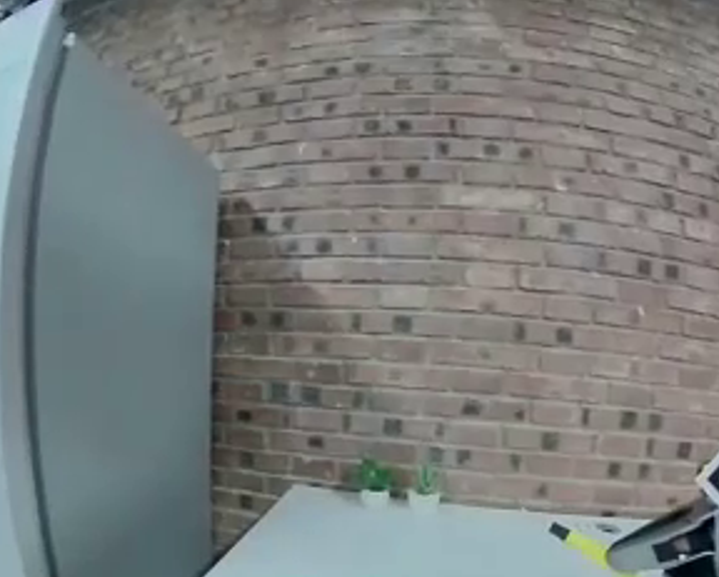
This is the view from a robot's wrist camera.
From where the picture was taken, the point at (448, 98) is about 92.3 centimetres away.
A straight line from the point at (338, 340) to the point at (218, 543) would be 64.2 centimetres long.
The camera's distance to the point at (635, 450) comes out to 73.8 centimetres.
